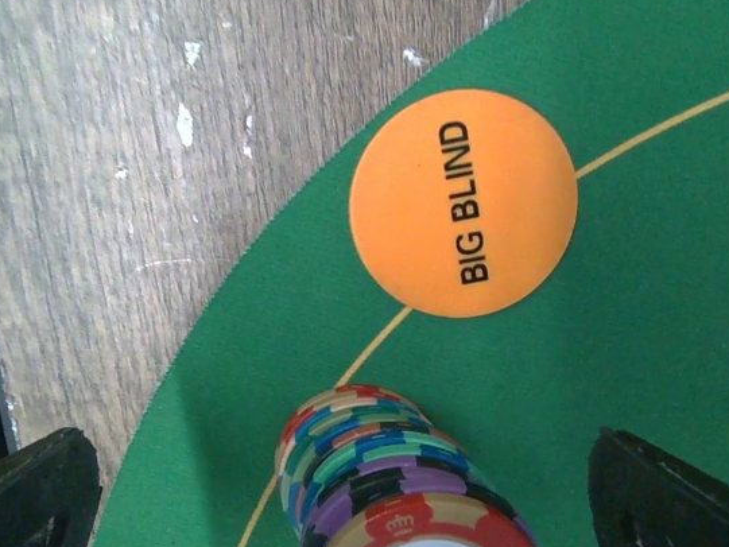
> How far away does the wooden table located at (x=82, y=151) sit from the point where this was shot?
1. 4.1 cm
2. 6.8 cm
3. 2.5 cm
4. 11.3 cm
4
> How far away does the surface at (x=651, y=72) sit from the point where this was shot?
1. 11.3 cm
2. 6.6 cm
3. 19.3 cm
1
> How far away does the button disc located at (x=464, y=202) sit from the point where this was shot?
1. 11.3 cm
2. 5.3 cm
1
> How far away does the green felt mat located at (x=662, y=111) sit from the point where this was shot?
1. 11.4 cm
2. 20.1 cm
1
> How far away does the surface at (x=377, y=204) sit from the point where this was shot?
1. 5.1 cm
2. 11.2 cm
2
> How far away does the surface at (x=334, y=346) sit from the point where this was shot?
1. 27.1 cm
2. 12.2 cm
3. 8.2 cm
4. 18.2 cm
2
